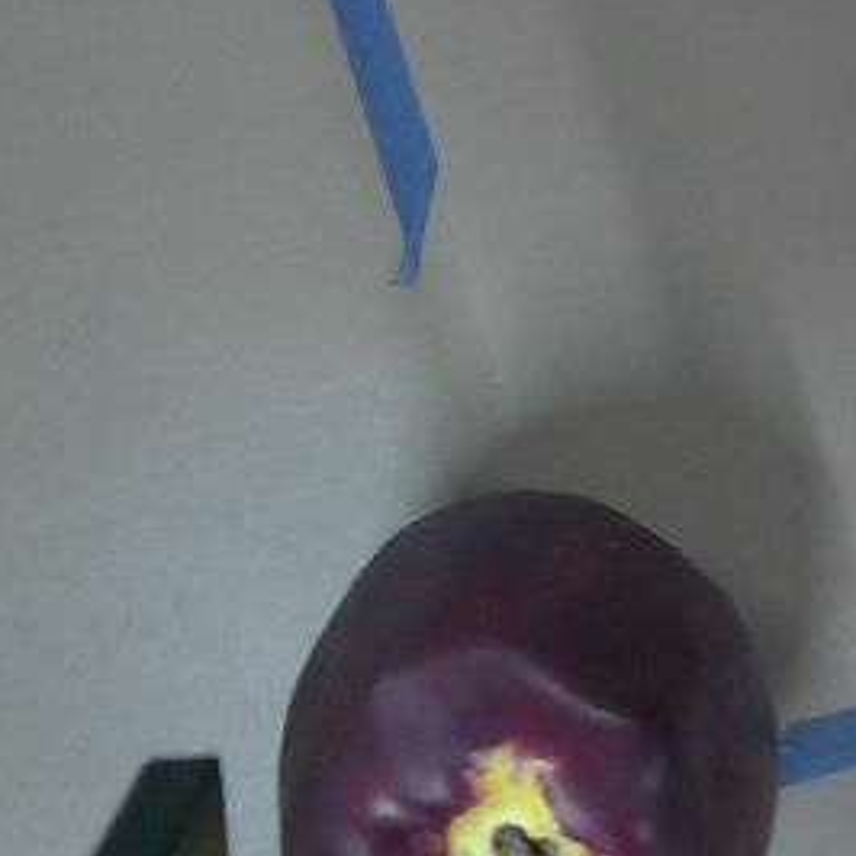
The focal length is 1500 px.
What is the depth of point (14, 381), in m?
0.276
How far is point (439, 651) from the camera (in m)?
0.211
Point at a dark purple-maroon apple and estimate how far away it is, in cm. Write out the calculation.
Location: (529, 741)
Edge pixels: (284, 753), (773, 753)
Size in the image = 773 - 284 = 489 px
True size: about 7.3 cm
Distance = focal length * true size / size in the image = 1500 * 7.3 / 489 = 22.4 cm
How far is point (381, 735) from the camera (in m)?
0.210
